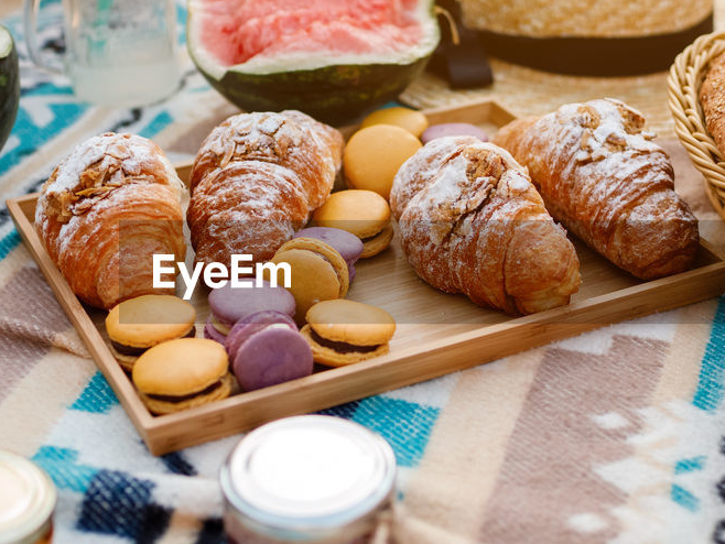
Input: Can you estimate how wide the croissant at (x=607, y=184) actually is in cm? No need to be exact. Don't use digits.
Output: Seven centimetres
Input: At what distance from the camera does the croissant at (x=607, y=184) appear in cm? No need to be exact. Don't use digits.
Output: Ninety-three centimetres
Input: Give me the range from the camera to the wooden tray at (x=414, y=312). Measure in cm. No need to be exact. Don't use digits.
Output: Ninety-four centimetres
